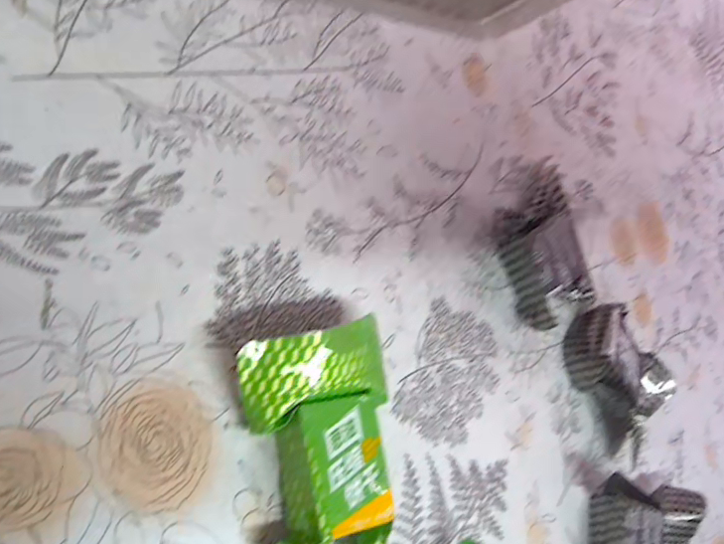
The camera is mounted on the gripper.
The spot at pixel (528, 417) — depth?
Options: 31.1 cm | 8.4 cm | 59.6 cm | 16.2 cm
Answer:
31.1 cm
depth from camera for the spot at pixel (118, 197)
Options: 34.1 cm | 19.9 cm
Answer:
19.9 cm
the depth at the spot at pixel (299, 424)?
Options: 4.2 cm | 12.3 cm | 21.1 cm | 7.2 cm
Answer:
21.1 cm
Where along the depth axis is the spot at pixel (55, 90), counting from the camera?
Options: 3.5 cm | 19.2 cm | 6.2 cm | 10.9 cm
Answer:
19.2 cm
I'm checking: the spot at pixel (268, 311) further than 40 cm from the camera?
Options: No | Yes
Answer:
No
Compute the depth of the spot at pixel (440, 381) in camera coordinates.
Options: 27.7 cm | 48.0 cm | 16.0 cm
Answer:
27.7 cm
Between the spot at pixel (440, 381) and the spot at pixel (528, 417), how far is it?
Options: 32.9 cm | 5.9 cm | 10.4 cm | 18.5 cm
Answer:
5.9 cm
